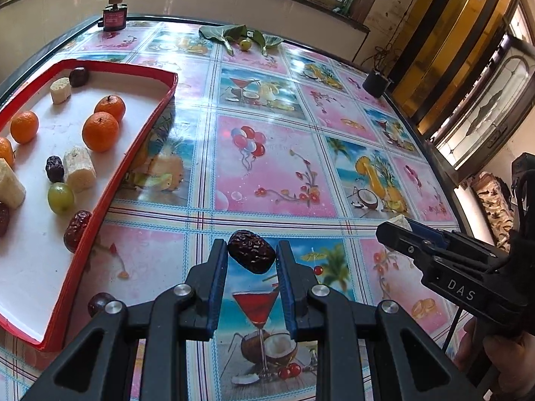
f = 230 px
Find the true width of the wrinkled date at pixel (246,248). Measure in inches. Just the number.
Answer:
0.7
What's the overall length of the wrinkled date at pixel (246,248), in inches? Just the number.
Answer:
1.0
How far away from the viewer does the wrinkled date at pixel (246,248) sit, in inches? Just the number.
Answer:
4.5
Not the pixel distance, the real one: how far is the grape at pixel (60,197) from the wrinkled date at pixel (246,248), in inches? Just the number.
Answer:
5.3
